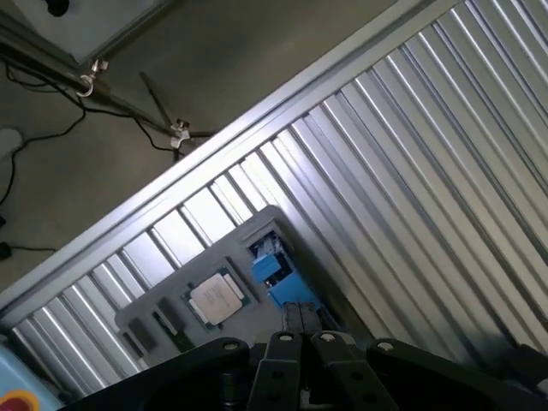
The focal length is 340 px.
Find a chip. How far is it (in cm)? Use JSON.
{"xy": [218, 299], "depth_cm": 33.2}
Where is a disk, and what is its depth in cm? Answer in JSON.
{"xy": [271, 266], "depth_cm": 18.3}
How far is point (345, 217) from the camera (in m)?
0.35
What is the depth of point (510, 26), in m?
0.34
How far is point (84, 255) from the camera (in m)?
0.35
